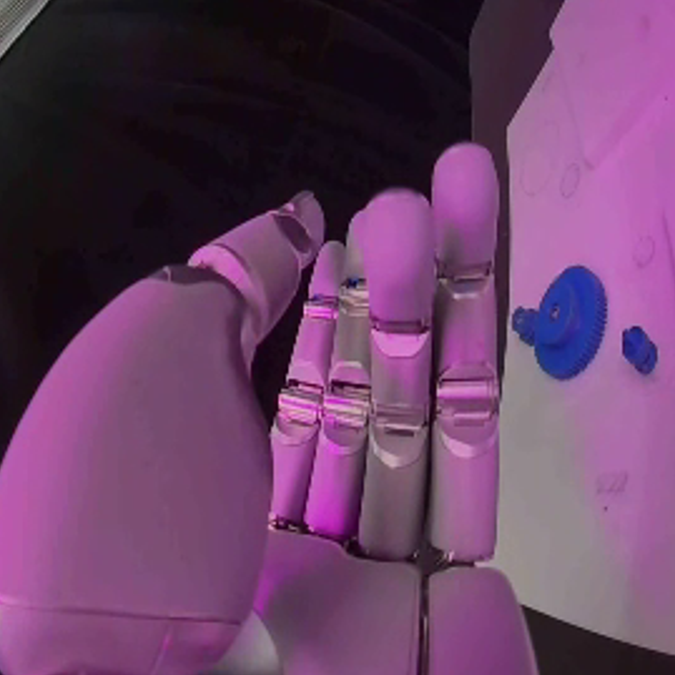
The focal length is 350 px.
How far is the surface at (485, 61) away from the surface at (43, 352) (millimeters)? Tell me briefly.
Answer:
Around 945 mm.
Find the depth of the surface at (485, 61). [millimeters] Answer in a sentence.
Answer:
The camera is 492 mm from the surface at (485, 61).
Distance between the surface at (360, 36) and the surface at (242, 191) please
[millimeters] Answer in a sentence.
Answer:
It comes to 568 mm.
